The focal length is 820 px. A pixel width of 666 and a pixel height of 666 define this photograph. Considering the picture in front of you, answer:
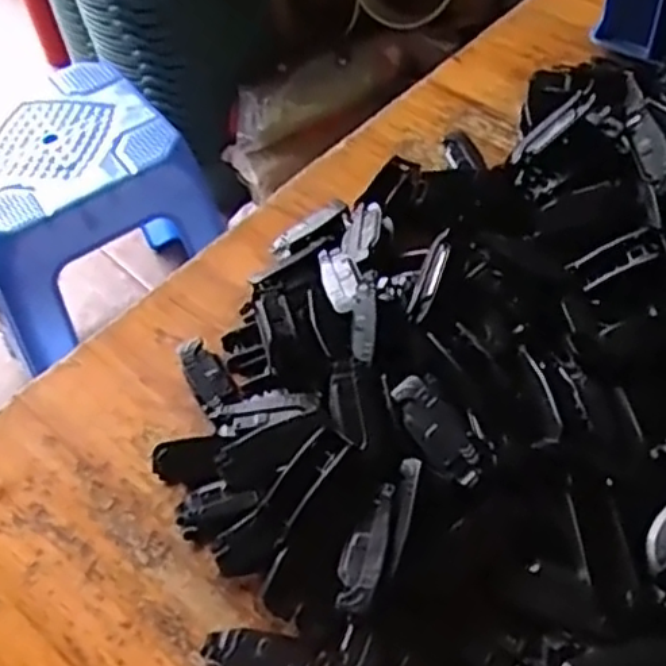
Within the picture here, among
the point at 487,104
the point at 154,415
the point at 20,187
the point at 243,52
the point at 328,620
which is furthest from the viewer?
the point at 243,52

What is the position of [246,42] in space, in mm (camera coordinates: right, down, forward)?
(-146, -492, 1358)

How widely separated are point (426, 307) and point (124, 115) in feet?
2.53

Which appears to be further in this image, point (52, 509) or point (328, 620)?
point (52, 509)

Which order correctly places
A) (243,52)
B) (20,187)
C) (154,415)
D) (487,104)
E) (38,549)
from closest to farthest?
(38,549)
(154,415)
(487,104)
(20,187)
(243,52)

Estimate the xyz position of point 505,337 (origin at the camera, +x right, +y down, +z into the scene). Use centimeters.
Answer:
(7.3, 0.2, 34.7)

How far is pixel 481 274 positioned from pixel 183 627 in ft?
0.64

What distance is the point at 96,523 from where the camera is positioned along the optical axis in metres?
0.35

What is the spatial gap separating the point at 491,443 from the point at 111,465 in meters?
0.17

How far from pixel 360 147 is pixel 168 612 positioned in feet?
0.92

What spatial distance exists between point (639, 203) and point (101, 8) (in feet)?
3.51

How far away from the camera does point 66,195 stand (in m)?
0.96

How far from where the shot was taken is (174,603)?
328 mm

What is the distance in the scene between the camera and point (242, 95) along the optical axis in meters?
1.29

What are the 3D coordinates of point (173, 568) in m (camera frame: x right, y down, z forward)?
(-0.065, 0.095, 0.337)

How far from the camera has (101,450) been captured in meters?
0.38

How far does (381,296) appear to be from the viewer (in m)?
0.36

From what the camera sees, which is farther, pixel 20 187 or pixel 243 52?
pixel 243 52

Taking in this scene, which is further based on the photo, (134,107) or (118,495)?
(134,107)

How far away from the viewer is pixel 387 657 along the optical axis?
296mm

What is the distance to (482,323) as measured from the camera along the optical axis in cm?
34.9

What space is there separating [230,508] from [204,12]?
3.567 feet

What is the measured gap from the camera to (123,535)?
34.5 cm
